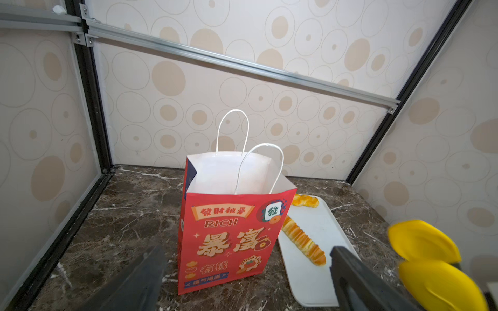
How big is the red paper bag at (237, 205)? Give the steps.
Actual span ≈ 29.1 cm
Edges: (232, 280), (241, 152)
Span in pixels = √((241 - 232)² + (280 - 152)²) = 128 px
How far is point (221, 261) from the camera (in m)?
0.373
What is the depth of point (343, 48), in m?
0.646
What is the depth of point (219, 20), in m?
0.537
